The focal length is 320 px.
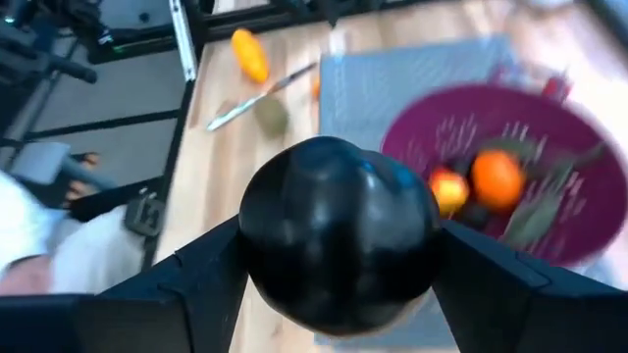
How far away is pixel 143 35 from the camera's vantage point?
709 mm

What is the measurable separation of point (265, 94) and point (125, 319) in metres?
0.556

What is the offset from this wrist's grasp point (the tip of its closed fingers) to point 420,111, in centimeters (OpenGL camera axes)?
(7.8, 7.2, -15.4)

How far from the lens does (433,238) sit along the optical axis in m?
0.085

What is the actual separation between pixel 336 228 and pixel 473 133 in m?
0.232

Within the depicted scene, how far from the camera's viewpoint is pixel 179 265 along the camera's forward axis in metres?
0.068

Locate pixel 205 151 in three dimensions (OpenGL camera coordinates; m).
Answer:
(-0.178, 0.040, -0.530)

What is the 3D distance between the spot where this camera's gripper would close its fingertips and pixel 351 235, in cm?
3.4

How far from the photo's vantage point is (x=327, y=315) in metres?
0.080

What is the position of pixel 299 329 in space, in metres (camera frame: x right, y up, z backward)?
(-0.015, -0.180, -0.371)

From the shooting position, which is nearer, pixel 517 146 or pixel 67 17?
pixel 517 146

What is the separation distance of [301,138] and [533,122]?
324 mm

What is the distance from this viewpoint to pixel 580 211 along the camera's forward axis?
0.197 metres

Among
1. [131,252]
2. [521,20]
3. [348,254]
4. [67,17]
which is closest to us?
[348,254]

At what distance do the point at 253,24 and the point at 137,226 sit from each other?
47.0cm

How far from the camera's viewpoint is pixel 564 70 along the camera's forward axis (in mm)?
489

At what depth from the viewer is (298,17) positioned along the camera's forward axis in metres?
0.650

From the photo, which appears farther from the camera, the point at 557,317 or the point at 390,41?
the point at 390,41

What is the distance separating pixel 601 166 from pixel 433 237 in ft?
0.627

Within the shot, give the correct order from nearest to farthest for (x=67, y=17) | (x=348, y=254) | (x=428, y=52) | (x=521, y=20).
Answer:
(x=348, y=254) → (x=428, y=52) → (x=521, y=20) → (x=67, y=17)

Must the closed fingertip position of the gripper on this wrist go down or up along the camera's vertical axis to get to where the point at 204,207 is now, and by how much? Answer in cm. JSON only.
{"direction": "down", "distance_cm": 2.9}

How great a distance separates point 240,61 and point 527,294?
0.597m

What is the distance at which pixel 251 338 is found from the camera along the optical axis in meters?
0.373

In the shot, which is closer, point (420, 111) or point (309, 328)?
point (309, 328)

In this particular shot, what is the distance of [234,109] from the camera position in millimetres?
564

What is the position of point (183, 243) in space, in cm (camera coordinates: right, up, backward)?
(-18.4, -9.6, -45.1)

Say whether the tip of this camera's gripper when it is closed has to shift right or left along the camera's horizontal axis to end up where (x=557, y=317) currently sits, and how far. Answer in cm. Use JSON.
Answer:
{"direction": "right", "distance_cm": 3.1}
